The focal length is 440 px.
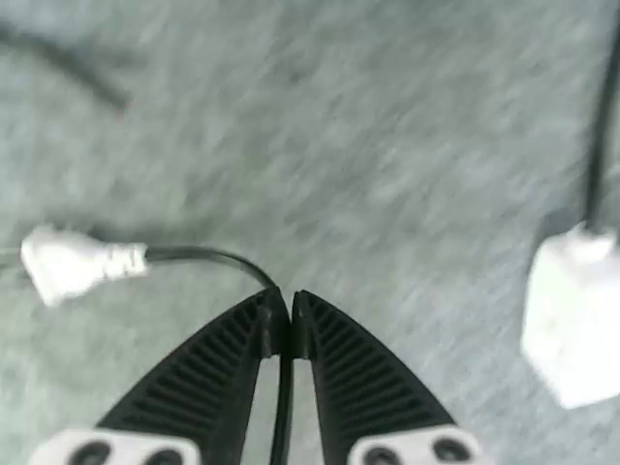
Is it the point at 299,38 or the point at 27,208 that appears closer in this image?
the point at 299,38

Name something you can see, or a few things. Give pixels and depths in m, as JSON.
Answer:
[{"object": "white two-prong plug", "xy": [77, 264], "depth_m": 0.159}]

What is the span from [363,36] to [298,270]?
3.19 inches

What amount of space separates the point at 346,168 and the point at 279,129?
0.081 ft

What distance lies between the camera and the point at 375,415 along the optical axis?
0.281ft

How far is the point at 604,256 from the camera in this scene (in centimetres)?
12.8

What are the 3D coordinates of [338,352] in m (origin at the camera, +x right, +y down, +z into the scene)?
(0.005, 0.028, 0.104)

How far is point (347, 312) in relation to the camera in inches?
6.60

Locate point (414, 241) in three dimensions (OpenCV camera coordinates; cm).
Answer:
(3.3, 0.3, 15.3)

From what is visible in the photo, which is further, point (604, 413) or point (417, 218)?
point (604, 413)

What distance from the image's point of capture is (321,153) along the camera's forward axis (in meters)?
0.140

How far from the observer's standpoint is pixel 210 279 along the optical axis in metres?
0.163

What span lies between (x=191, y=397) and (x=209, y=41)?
0.319ft

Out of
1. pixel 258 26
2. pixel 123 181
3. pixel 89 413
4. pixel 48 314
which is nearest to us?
pixel 258 26

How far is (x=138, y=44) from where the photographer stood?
12.8cm

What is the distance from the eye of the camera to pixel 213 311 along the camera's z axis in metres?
0.170

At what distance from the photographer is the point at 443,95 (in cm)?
13.1

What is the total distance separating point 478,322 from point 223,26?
135 mm
